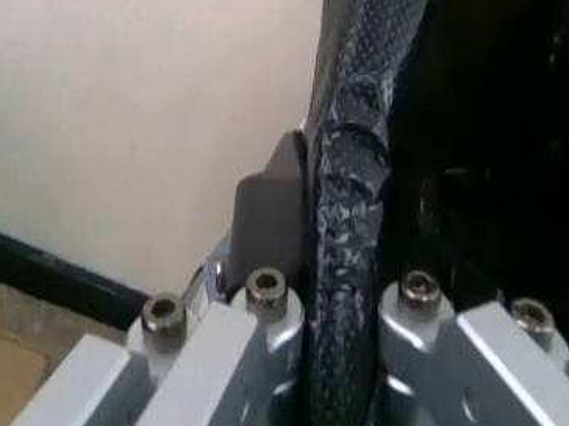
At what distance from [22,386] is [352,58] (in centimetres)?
43.0

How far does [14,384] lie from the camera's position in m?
0.434

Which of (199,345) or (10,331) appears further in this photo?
(10,331)

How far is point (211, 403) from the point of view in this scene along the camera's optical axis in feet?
0.226

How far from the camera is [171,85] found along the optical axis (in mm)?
412

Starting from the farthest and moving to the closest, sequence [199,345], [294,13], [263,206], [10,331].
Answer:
[10,331] > [294,13] > [263,206] > [199,345]

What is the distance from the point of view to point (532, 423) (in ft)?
0.224

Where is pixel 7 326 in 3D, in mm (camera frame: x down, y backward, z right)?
(81, -481, -265)

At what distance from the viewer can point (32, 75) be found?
1.360 feet

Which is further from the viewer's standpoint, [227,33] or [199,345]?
[227,33]

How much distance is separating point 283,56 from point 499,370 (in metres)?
0.341

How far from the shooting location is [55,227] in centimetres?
49.3

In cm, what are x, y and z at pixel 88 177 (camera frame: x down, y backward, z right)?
(-2.5, -46.1, -18.1)

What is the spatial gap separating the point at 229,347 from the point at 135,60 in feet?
1.186

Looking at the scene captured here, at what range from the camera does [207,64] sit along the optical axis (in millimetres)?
402

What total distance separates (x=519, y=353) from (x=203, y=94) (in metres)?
0.365

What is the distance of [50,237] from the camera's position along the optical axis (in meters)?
0.500

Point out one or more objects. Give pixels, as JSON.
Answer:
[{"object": "garbage bag", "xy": [522, 85]}]
